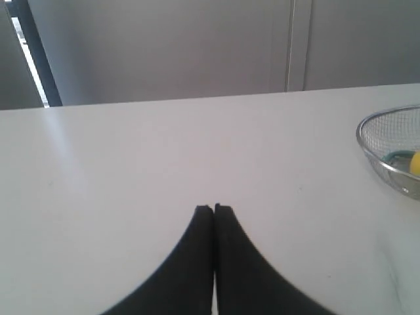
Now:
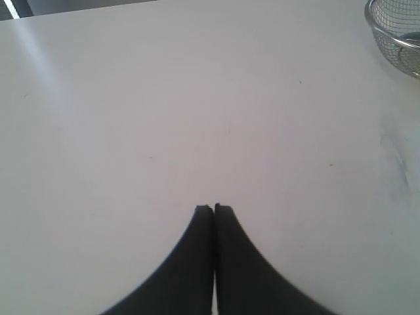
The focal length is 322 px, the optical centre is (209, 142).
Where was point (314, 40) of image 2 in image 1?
[312, 148]
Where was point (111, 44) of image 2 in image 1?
[130, 138]
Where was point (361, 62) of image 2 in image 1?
[356, 173]
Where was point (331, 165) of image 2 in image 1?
[330, 278]
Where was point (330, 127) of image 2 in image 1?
[329, 238]
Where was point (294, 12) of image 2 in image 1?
[295, 120]
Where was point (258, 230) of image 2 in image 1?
out of view
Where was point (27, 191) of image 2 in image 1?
[45, 287]
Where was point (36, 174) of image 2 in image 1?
[54, 269]
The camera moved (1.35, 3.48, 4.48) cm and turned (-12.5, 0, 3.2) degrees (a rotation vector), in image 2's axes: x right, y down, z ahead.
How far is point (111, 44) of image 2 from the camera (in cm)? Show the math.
Match in image 1: (130, 138)
Lens distortion: small
Without the rotation = (130, 138) rotated by (12.5, 0, -3.2) degrees = (126, 71)
Shift in y = 71 - 44 = 27 px
Pixels from centre = 71 - 142 = -71 px
Depth = (focal length · move down - pixels from centre · move ahead) / shift = (322 · 3.48 - (-71) · 4.48) / 27 = (1120.56 - (-318.08)) / 27 = 1438.64 / 27 = 53.3 cm
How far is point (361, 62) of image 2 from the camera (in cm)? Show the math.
Match in image 1: (356, 173)
Lens distortion: small
Without the rotation = (356, 173) rotated by (12.5, 0, -3.2) degrees = (356, 94)
Shift in y = 94 - 62 = 32 px
Pixels from centre = 94 - 142 = -48 px
Depth = (focal length · move down - pixels from centre · move ahead) / shift = (322 · 3.48 - (-48) · 4.48) / 32 = (1120.56 - (-215.04)) / 32 = 1335.6 / 32 = 41.7 cm
